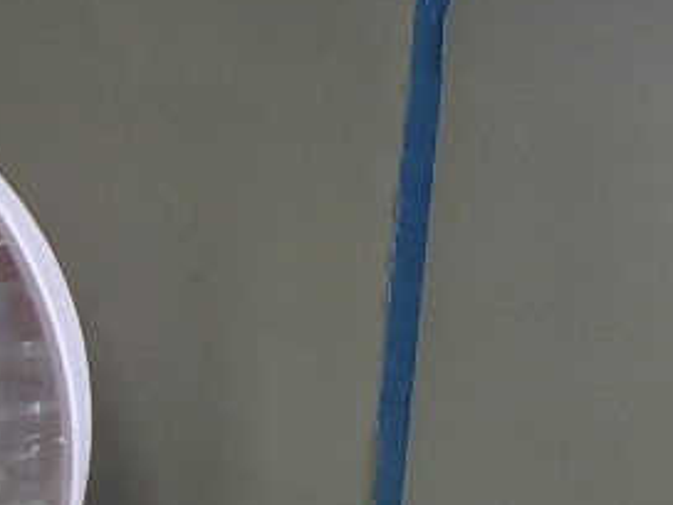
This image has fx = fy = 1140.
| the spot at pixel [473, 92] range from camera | 33.8 centimeters. |
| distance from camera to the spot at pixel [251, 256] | 34.7 centimeters. |
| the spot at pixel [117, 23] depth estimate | 34.4 centimeters. |
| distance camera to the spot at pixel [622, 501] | 34.5 centimeters. |
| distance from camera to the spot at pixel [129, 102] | 34.6 centimeters. |
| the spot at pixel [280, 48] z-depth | 34.1 centimeters. |
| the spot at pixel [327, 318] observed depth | 34.7 centimeters. |
